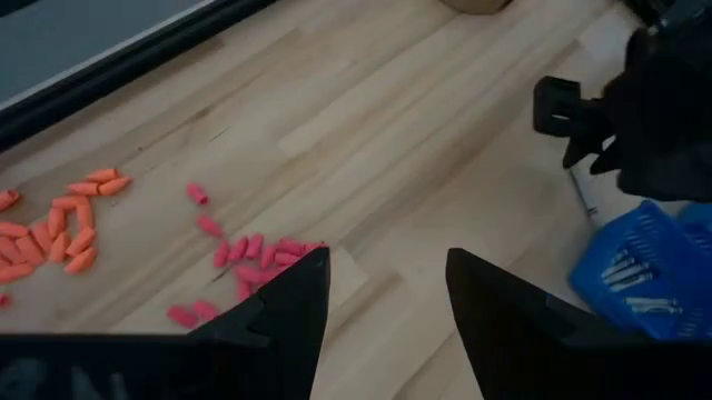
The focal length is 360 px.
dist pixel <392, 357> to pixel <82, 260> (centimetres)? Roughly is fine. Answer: 27 centimetres
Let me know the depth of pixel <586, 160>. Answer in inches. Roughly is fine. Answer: 17 inches
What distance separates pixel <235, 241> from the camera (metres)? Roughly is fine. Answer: 0.32 metres
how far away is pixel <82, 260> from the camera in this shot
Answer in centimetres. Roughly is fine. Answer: 29 centimetres
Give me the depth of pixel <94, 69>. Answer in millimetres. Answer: 316 millimetres
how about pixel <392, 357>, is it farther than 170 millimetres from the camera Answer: yes
